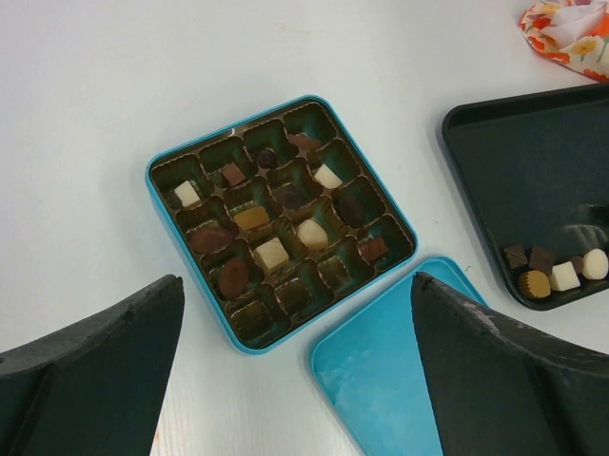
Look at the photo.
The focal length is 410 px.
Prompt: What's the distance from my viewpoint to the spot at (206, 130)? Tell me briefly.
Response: I'd estimate 41.5cm.

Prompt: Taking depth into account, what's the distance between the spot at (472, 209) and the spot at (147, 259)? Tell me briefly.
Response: My estimate is 32.9cm.

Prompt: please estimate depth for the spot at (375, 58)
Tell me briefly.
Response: 49.2cm from the camera.

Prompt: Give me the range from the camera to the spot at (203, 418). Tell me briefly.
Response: Somewhere near 33.4cm.

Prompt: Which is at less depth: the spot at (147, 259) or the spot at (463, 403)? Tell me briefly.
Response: The spot at (463, 403) is closest.

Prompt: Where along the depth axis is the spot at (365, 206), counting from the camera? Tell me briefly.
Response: I'd estimate 38.6cm.

